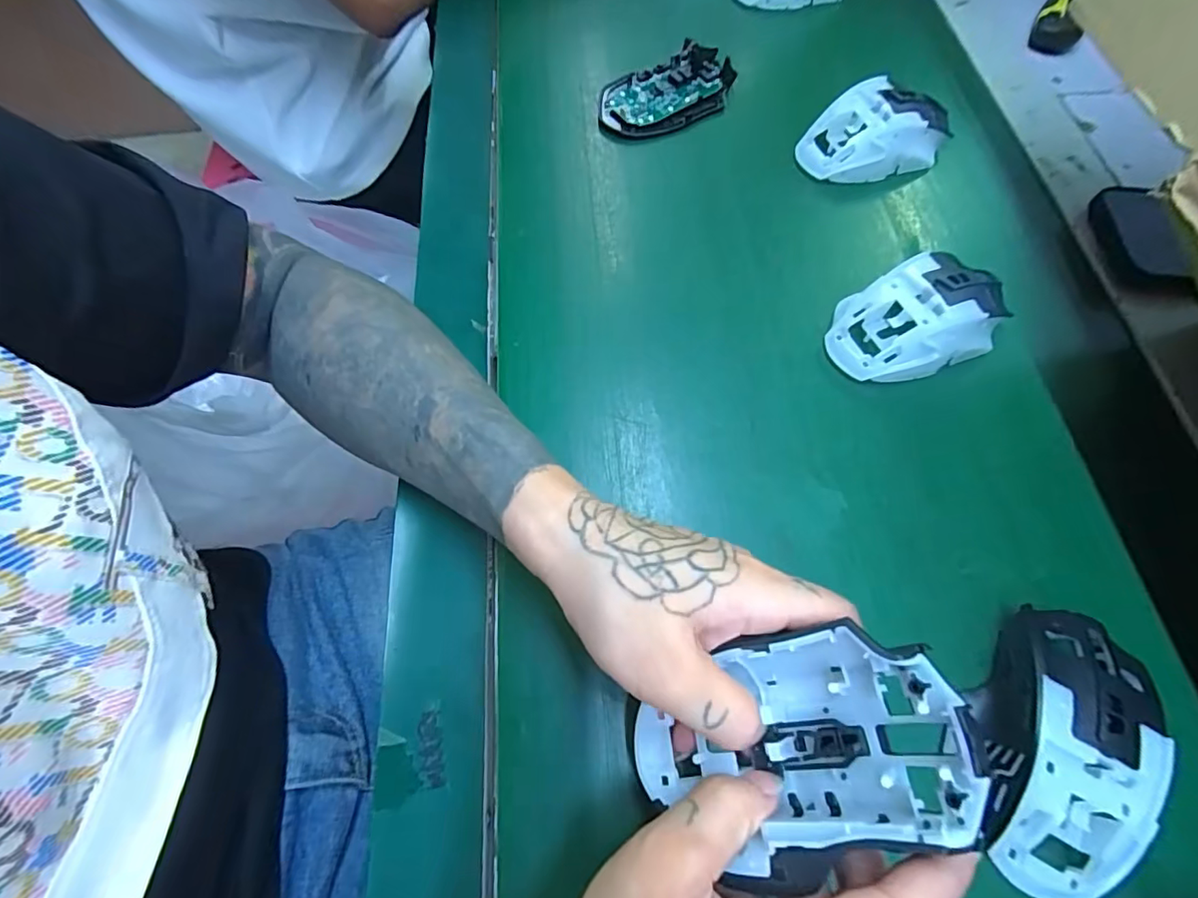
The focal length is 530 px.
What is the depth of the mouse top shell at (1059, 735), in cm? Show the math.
Endpoints: (1070, 611), (1070, 897)
Real size ≈ 12.4 cm
Size in the image = 897 - 611 = 286 px
Distance from the camera = focal length · real size / size in the image = 530 · 12.4 / 286 = 23.0 cm
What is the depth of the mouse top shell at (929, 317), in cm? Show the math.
Endpoints: (825, 351), (1000, 282)
Real size ≈ 11.3 cm
Size in the image = √((1000 - 825)² + (351 - 282)²) = 188 px
Distance from the camera = focal length · real size / size in the image = 530 · 11.3 / 188 = 31.9 cm
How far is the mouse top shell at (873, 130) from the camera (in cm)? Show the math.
Endpoints: (794, 150), (947, 113)
Real size ≈ 11.7 cm
Size in the image = √((947 - 794)² + (150 - 113)²) = 157 px
Distance from the camera = focal length · real size / size in the image = 530 · 11.7 / 157 = 39.5 cm
